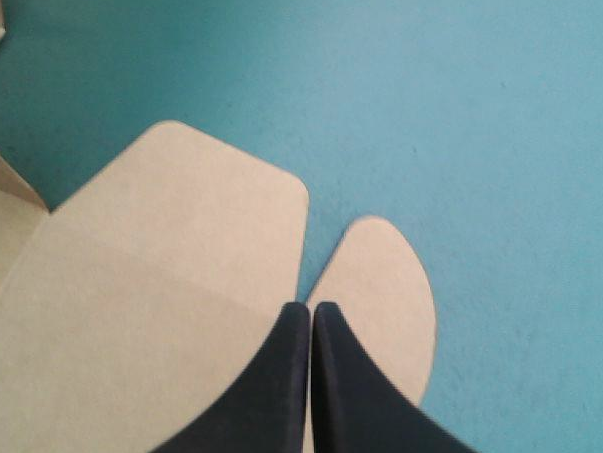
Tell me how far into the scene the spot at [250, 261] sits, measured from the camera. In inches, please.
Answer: The spot at [250, 261] sits about 13.4 inches away.
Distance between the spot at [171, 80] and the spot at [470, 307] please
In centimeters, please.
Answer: Somewhere around 27.0 centimeters.
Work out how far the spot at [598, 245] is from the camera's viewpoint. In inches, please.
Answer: About 14.3 inches.
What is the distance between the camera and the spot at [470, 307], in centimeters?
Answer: Looks like 35.2 centimeters.
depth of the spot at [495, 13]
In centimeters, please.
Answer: Its depth is about 38.2 centimeters.
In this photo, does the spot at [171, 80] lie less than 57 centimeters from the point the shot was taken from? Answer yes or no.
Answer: yes
